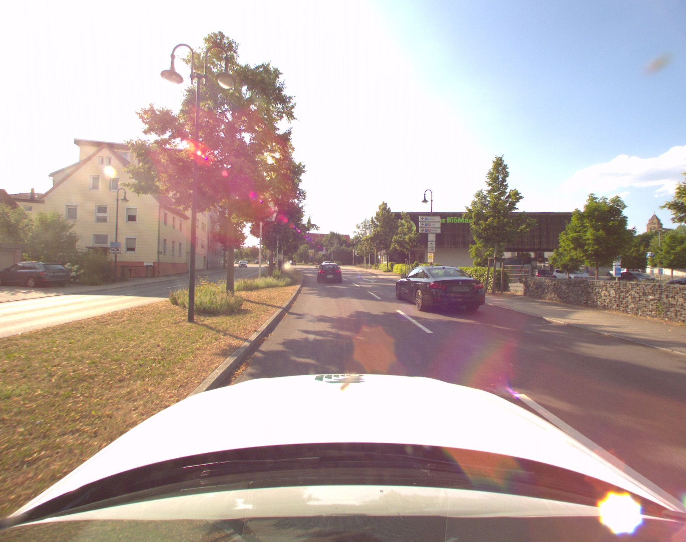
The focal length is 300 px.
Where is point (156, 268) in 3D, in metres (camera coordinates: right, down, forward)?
(-17.85, -0.26, 28.19)

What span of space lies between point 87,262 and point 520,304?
2606cm

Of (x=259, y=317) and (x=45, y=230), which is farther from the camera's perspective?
(x=45, y=230)

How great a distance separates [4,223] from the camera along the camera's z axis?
800 inches

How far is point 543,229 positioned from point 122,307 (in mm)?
51568

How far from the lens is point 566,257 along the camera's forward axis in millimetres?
33566

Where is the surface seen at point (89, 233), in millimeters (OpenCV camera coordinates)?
(-23416, -3409, 26913)

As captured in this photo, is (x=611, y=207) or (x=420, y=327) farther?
(x=611, y=207)

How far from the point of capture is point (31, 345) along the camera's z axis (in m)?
4.91

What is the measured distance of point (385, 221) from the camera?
123 feet

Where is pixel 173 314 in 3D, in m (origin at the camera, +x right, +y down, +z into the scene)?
(-4.49, 1.13, 7.82)

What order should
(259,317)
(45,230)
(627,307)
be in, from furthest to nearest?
(45,230) → (627,307) → (259,317)

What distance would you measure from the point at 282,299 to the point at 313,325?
4.31m

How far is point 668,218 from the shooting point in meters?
6.22

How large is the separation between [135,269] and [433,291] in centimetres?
2943

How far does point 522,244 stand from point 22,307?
52.0 meters

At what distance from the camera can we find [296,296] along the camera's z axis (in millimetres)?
13402

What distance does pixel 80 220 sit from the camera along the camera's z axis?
26738 millimetres

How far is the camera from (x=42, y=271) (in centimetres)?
1656

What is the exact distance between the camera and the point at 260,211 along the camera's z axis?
991cm

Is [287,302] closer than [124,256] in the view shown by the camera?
Yes

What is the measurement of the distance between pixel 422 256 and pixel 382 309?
44.7m

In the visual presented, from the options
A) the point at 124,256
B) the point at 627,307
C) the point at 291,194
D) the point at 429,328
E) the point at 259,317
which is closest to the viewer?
the point at 429,328
